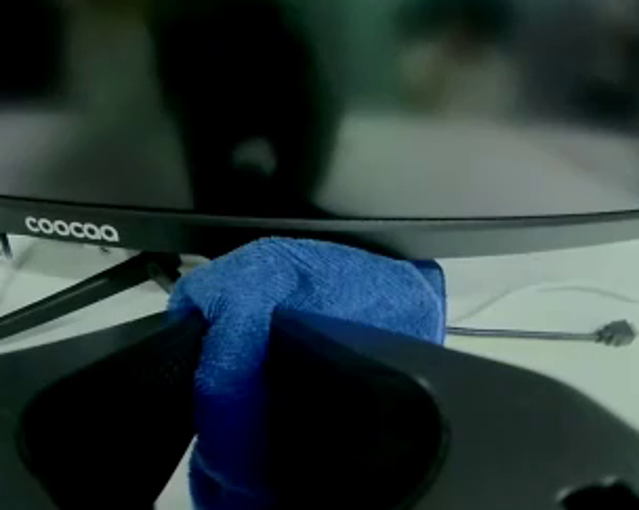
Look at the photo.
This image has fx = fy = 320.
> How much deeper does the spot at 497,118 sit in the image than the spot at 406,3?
~2.5 centimetres
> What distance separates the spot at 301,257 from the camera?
~9.2 centimetres
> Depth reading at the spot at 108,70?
~6.2 centimetres
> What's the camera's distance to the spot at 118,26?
~5.5 centimetres
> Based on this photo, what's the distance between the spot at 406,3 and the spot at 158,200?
~9.7 centimetres
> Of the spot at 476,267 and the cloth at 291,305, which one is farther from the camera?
the spot at 476,267
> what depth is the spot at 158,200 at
~9.7 centimetres
